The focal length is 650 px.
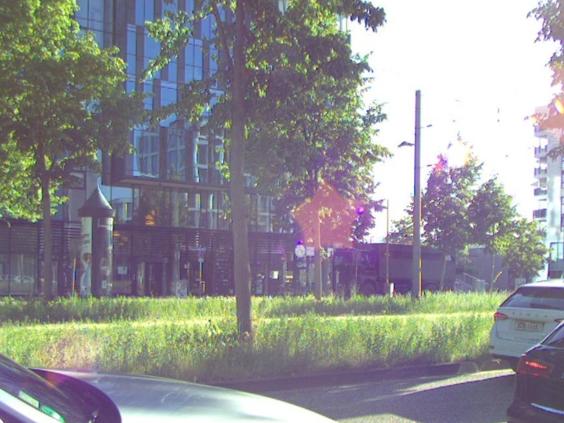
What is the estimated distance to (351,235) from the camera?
132 feet

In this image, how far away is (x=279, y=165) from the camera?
72.0 ft

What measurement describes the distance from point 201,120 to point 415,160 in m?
19.9

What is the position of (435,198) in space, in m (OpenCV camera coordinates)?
(10.59, -0.77, 46.23)

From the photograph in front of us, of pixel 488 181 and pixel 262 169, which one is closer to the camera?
pixel 262 169

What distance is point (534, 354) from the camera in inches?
191

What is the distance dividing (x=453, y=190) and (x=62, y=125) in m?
31.0

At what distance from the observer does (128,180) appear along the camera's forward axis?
159 ft

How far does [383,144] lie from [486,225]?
27.8 feet

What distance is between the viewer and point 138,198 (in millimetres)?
57331

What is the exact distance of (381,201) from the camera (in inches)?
1522

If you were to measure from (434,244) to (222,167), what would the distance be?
40.9 meters

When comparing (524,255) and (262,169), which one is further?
(524,255)

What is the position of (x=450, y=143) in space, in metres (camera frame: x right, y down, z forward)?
(11.34, -4.37, 45.47)

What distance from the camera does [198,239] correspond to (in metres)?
50.6

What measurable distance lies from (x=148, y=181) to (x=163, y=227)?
3.81m

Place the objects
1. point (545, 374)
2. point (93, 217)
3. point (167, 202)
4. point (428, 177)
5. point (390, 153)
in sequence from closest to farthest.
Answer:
point (545, 374) → point (390, 153) → point (93, 217) → point (428, 177) → point (167, 202)

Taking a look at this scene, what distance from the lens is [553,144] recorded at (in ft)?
52.0

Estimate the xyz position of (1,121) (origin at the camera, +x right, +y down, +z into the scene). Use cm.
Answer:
(-754, -234, 1712)

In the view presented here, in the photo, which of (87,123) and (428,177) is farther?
(428,177)

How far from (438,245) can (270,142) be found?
25.1 metres

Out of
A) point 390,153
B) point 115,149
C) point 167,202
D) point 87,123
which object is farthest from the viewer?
point 167,202

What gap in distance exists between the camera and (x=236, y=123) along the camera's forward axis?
9.18 metres
